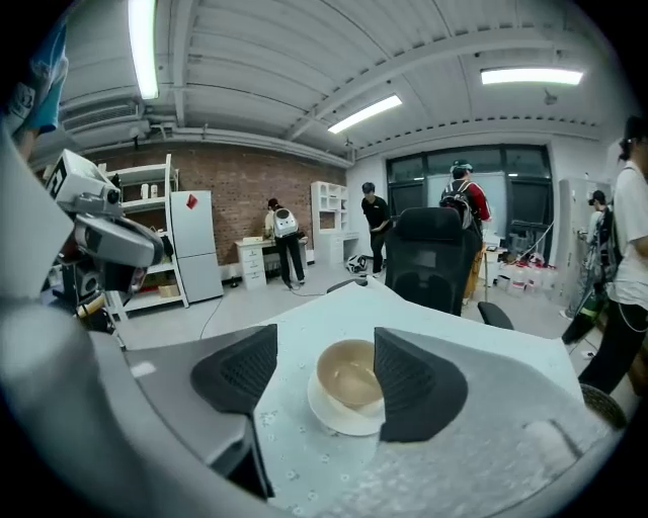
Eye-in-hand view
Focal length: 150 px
* **distant one of the spot at pixel <308, 247>, the spot at pixel <269, 289>:** The spot at pixel <308, 247>
* **nearest pick (the bowl near <349, 372>, the spot at pixel <313, 122>):** The bowl near <349, 372>
* **nearest pick (the spot at pixel <274, 163>, the spot at pixel <359, 220>):** The spot at pixel <274, 163>
* **range to the spot at pixel <233, 275>:** 2.4 m
* **the spot at pixel <219, 140> observed depth:** 1.8 m
